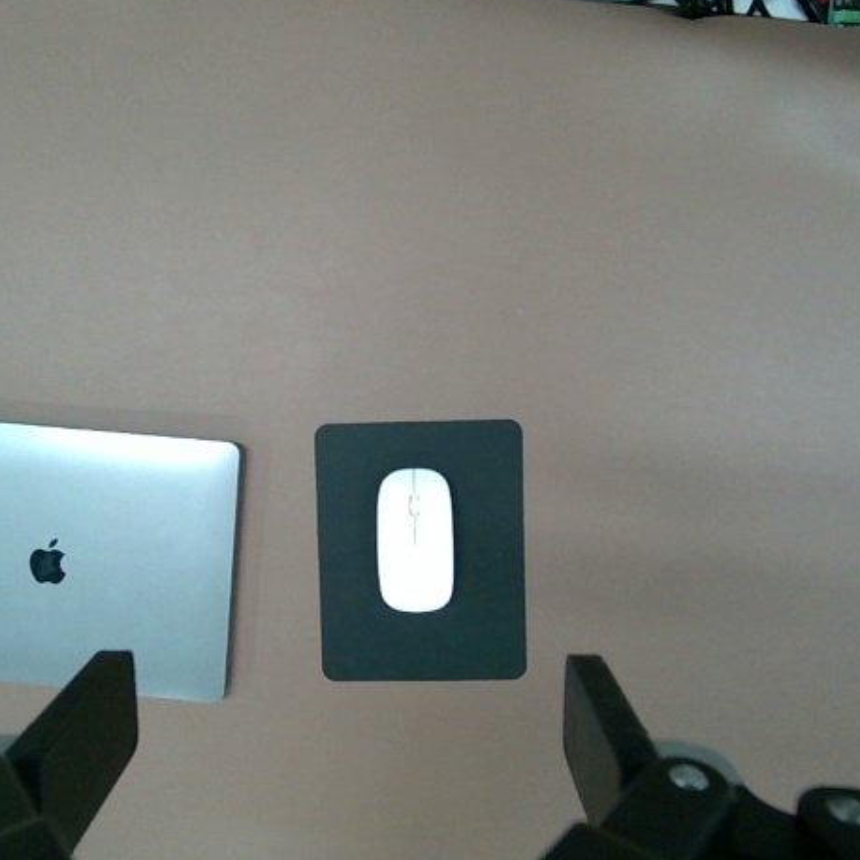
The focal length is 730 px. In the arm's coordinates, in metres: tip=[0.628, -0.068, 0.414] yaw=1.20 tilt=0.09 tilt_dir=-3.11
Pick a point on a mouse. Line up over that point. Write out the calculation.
Mouse: at (413, 497)
Where the gripper would land: (402, 494)
Gap right in the image: about 0.008 m
Gap up in the image: about -0.002 m
Image right, in the arm's axes = (cos(yaw), sin(yaw)) = (cos(1.20), sin(1.20)) = (0.362, 0.932)
Image up, in the arm's axes = (-sin(yaw), cos(yaw)) = (-0.932, 0.362)
Move = gap right * image right + gap up * image up = 0.008 * (0.362, 0.932) + (-0.002) * (-0.932, 0.362) = (0.005, 0.007) m
Goal = tip + move = (0.628, -0.068) + (0.005, 0.007) = (0.633, -0.061) m
Distance to move = sqrt(0.005^2 + 0.007^2) = 0.009 m
Lined up to begin with (within 0.02 m)? 0.009 < 0.02, so yes
